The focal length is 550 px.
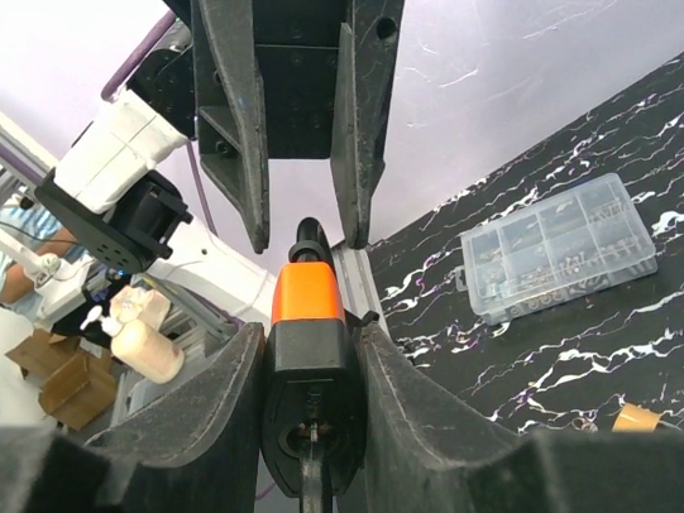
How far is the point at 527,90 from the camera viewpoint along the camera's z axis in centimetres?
82.7

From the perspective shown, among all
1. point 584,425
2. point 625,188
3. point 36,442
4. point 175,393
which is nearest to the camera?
point 36,442

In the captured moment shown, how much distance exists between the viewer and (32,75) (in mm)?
715

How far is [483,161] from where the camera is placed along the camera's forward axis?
867mm

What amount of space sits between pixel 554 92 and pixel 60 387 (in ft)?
8.17

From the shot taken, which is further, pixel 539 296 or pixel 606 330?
pixel 539 296

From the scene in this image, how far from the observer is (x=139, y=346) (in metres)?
0.94

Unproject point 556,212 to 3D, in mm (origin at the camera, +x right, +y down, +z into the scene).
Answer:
(261, -53, 677)

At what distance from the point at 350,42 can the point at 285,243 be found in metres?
0.75

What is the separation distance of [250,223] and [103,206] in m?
0.34

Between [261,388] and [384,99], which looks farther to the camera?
[384,99]

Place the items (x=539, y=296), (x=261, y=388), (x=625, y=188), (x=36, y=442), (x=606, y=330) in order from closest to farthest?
(x=36, y=442) < (x=261, y=388) < (x=606, y=330) < (x=539, y=296) < (x=625, y=188)

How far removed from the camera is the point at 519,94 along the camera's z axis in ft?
2.72

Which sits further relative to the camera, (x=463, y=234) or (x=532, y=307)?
(x=463, y=234)

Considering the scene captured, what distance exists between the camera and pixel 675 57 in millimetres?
789

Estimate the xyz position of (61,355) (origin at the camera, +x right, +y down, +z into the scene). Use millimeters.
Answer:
(-1346, 476, 2562)

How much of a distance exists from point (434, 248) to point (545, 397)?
0.996 feet

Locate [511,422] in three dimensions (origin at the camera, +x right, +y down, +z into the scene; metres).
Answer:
(0.177, 0.174, 0.579)

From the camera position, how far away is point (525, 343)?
63.1cm

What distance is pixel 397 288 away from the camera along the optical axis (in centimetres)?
81.2

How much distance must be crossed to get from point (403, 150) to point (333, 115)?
0.65 metres

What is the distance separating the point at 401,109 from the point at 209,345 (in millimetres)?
538

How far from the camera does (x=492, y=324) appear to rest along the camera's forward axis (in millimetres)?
673
